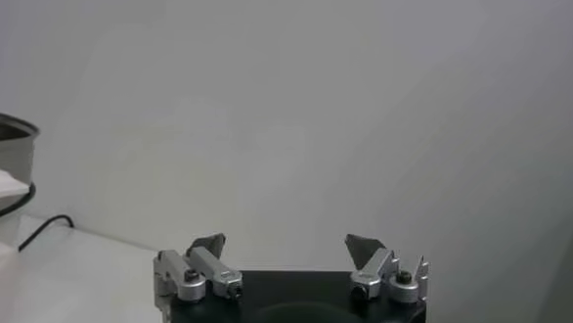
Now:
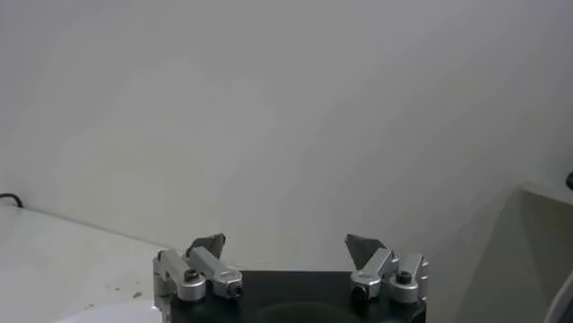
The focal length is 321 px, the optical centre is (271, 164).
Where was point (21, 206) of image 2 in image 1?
[72, 226]
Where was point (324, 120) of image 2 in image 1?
[374, 138]
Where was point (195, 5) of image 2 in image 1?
[239, 26]
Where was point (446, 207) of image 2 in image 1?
[509, 227]
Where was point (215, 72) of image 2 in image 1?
[260, 92]
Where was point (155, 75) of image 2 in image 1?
[201, 97]
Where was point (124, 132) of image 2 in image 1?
[170, 153]
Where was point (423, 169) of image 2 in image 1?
[483, 187]
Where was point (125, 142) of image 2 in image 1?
[171, 163]
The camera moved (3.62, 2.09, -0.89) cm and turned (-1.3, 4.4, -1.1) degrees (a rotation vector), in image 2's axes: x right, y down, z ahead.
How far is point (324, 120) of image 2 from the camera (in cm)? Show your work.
In image 1: (374, 138)
Lens distortion: small
Without the rotation = (374, 138) rotated by (1.3, -4.4, 1.1) degrees = (348, 133)
Parallax in x = 348 − 324 = 24 px
Pixels from centre = 348 − 271 = 77 px
Depth = (focal length × move right − pixels from centre × move ahead) ÷ parallax = (321 × 3.62 − 77 × (-0.89)) ÷ 24 = (1162.02 − (-68.53)) ÷ 24 = 1230.55 ÷ 24 = 51.3 cm
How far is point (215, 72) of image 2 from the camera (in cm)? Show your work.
In image 1: (260, 92)
Lens distortion: small
Without the rotation = (260, 92) rotated by (1.3, -4.4, 1.1) degrees = (237, 83)
Parallax in x = 237 − 215 = 22 px
Pixels from centre = 237 − 271 = -34 px
Depth = (focal length × move right − pixels from centre × move ahead) ÷ parallax = (321 × 3.62 − (-34) × (-0.89)) ÷ 22 = (1162.02 − 30.26) ÷ 22 = 1131.76 ÷ 22 = 51.4 cm
